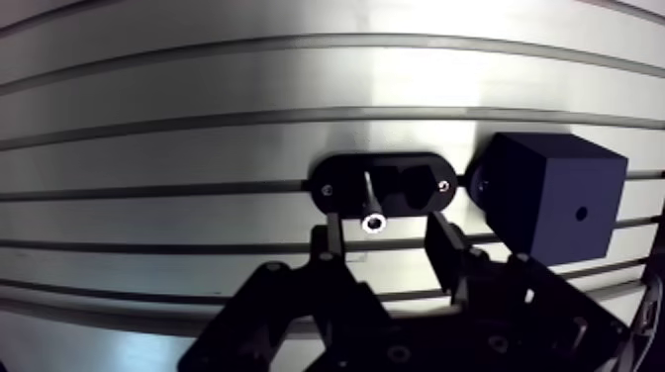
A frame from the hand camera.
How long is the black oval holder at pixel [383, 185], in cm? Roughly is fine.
10 cm
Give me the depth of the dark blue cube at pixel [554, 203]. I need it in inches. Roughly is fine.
8 in
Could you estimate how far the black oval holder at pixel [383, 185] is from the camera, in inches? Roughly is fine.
10 in
